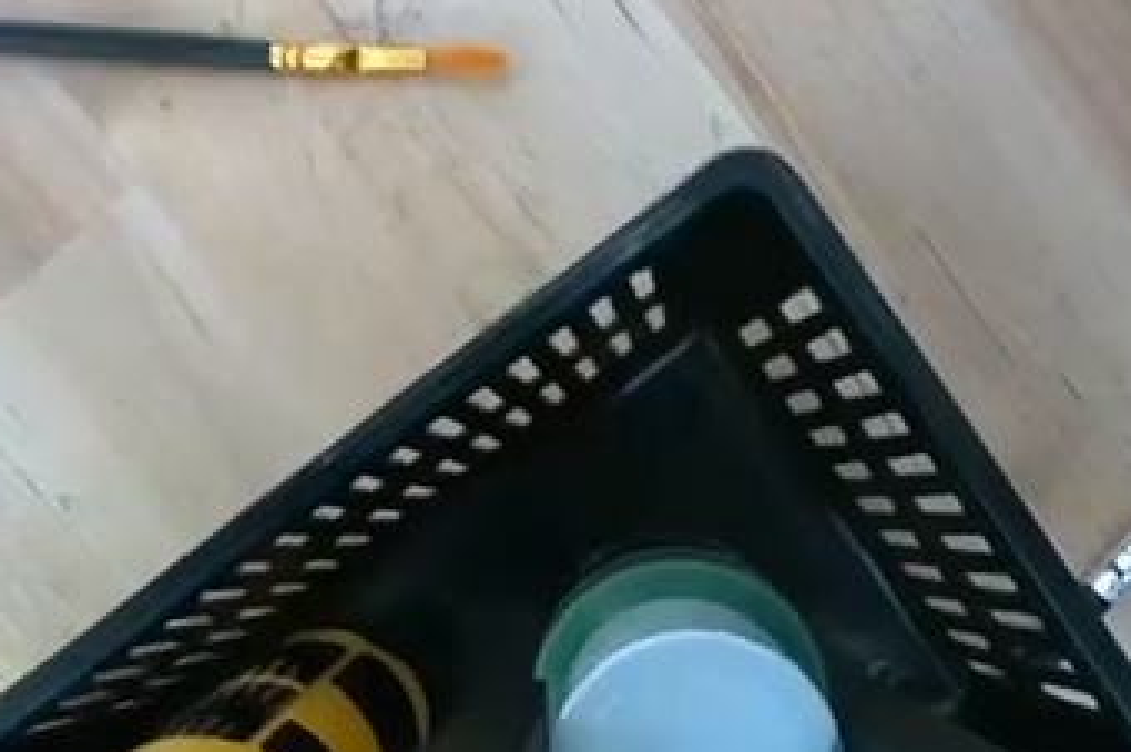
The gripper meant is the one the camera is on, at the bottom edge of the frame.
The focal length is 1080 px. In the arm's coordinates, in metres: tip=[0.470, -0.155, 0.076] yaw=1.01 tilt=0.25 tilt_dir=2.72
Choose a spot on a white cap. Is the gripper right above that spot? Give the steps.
White cap: pixel (693, 740)
Going straight down, the gripper lands at: (694, 717)
Offset right in the picture ~ -0.001 m
Offset up in the picture ~ 0.003 m
Picture right, in the arm's axes = (cos(yaw), sin(yaw)) = (cos(1.01), sin(1.01)) = (0.532, 0.847)
Picture up, in the arm's axes = (-sin(yaw), cos(yaw)) = (-0.847, 0.532)
Move = offset right * picture right + offset up * picture up = -0.001 * (0.532, 0.847) + 0.003 * (-0.847, 0.532) = (-0.003, 0.001) m
New position = tip + move = (0.470, -0.155) + (-0.003, 0.001) = (0.467, -0.154) m
Distance to move = sqrt((-0.003)**2 + 0.001**2) = 0.003 m
Lined up (within 0.02 m)? 0.003 < 0.02, so yes
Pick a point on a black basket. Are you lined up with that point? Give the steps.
Black basket: pixel (700, 400)
Going straight down, the gripper lands at: (694, 717)
Offset right in the picture ~ 0.006 m
Offset up in the picture ~ 0.034 m
Picture right, in the arm's axes = (cos(yaw), sin(yaw)) = (cos(1.01), sin(1.01)) = (0.532, 0.847)
Picture up, in the arm's axes = (-sin(yaw), cos(yaw)) = (-0.847, 0.532)
Move = offset right * picture right + offset up * picture up = 0.006 * (0.532, 0.847) + 0.034 * (-0.847, 0.532) = (-0.026, 0.023) m
New position = tip + move = (0.470, -0.155) + (-0.026, 0.023) = (0.444, -0.132) m
Distance to move = sqrt((-0.026)**2 + 0.023**2) = 0.035 m
Lined up (within 0.02 m)? 0.035 >= 0.02, so no
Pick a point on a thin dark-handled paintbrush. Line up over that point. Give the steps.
Thin dark-handled paintbrush: pixel (101, 41)
Going straight down, the gripper lands at: (694, 717)
Offset right in the picture ~ -0.099 m
Offset up in the picture ~ 0.097 m
Picture right, in the arm's axes = (cos(yaw), sin(yaw)) = (cos(1.01), sin(1.01)) = (0.532, 0.847)
Picture up, in the arm's axes = (-sin(yaw), cos(yaw)) = (-0.847, 0.532)
Move = offset right * picture right + offset up * picture up = -0.099 * (0.532, 0.847) + 0.097 * (-0.847, 0.532) = (-0.135, -0.032) m
New position = tip + move = (0.470, -0.155) + (-0.135, -0.032) = (0.335, -0.187) m
Distance to move = sqrt((-0.135)**2 + (-0.032)**2) = 0.139 m
Lined up before the move (within 0.02 m)? 0.139 >= 0.02, so no
